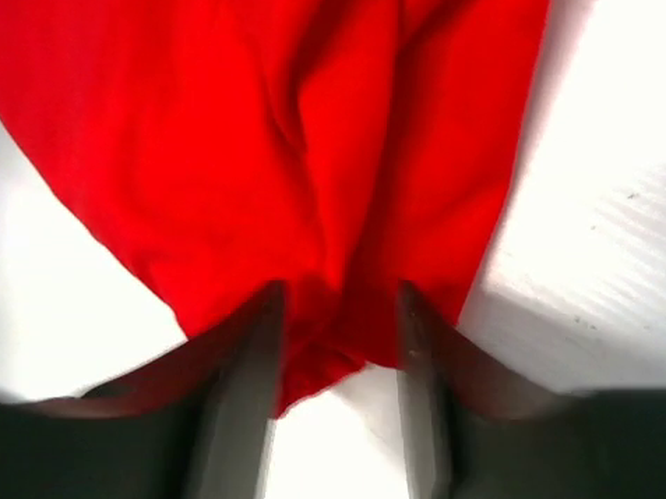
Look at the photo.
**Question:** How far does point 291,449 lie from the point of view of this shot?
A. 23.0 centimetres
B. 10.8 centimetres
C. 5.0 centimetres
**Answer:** A

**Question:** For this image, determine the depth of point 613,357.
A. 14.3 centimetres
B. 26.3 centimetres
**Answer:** A

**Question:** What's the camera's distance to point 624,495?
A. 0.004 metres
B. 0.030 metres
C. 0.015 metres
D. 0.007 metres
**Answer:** B

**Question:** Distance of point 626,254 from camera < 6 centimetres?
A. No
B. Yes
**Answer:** A

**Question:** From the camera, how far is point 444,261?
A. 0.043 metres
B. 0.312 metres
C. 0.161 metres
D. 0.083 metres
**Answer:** C

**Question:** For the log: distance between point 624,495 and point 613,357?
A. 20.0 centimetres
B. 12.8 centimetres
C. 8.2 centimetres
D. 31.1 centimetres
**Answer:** B

